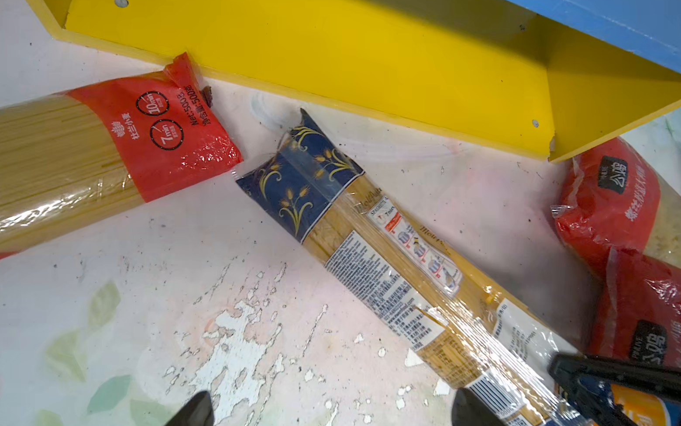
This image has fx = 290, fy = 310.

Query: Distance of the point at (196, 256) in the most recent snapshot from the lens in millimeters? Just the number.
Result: 217
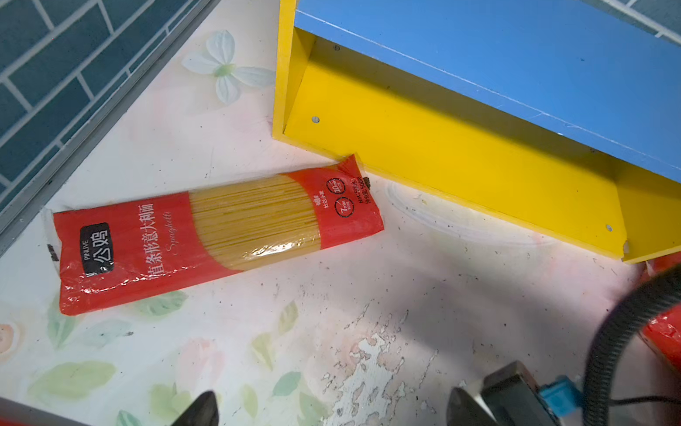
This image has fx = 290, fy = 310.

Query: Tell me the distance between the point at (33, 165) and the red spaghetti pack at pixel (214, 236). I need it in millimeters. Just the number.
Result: 237
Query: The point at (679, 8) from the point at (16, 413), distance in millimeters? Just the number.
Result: 801
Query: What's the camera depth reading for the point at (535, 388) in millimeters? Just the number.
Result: 168
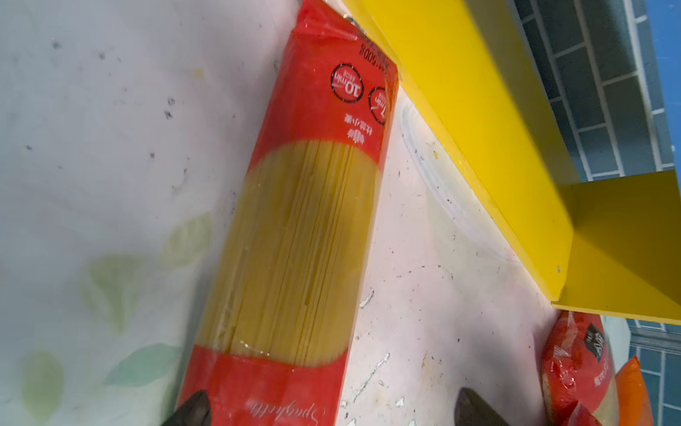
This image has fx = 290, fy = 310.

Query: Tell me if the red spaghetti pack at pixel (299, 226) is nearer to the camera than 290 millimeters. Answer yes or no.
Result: yes
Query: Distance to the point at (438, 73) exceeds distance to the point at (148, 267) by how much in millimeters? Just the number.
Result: 133
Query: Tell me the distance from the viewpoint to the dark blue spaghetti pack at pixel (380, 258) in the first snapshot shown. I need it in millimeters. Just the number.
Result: 199
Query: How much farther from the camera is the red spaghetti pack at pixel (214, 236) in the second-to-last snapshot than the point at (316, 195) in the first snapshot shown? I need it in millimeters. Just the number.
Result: 56
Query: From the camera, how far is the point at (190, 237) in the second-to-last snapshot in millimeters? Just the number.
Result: 257
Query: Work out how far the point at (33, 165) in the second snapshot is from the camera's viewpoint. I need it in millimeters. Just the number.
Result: 314
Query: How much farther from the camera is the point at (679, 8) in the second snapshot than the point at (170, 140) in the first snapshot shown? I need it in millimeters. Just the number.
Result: 203
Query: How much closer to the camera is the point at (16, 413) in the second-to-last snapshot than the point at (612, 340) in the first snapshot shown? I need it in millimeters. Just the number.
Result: 87
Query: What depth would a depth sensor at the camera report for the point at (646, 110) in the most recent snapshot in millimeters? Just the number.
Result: 433
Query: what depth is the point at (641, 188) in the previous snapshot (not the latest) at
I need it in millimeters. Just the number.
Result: 423
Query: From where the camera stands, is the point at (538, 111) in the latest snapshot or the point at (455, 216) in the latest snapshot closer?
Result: point at (455, 216) in the latest snapshot
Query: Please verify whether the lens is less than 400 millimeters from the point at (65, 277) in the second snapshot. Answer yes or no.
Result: yes
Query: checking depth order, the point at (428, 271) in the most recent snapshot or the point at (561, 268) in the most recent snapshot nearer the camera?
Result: point at (428, 271) in the most recent snapshot
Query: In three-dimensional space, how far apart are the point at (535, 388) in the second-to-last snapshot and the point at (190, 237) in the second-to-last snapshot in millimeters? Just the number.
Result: 273
